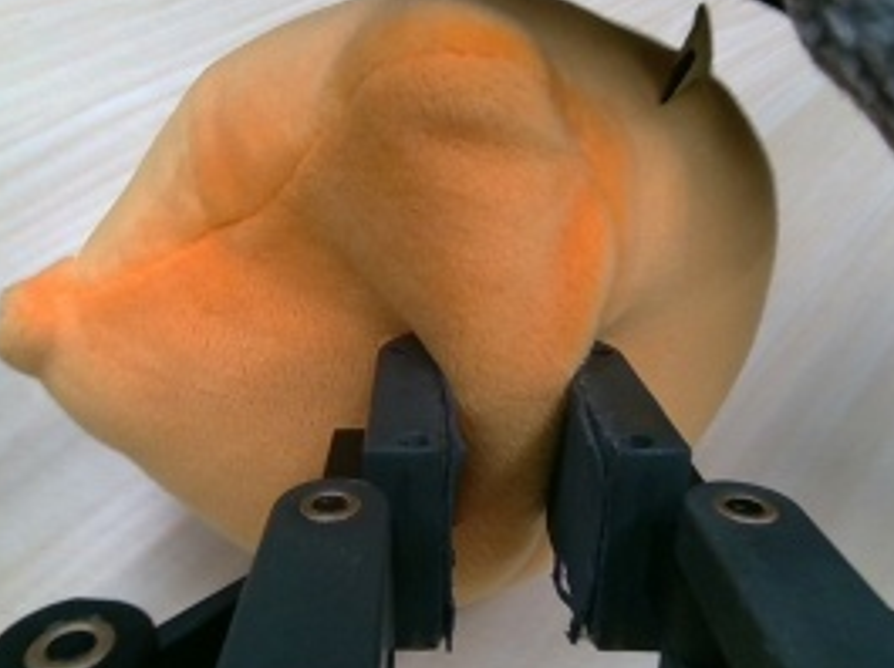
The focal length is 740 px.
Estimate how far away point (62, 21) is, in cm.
29.6
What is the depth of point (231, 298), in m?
0.108
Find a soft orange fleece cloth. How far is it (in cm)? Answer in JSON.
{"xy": [426, 241], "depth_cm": 9.2}
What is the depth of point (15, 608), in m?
0.160
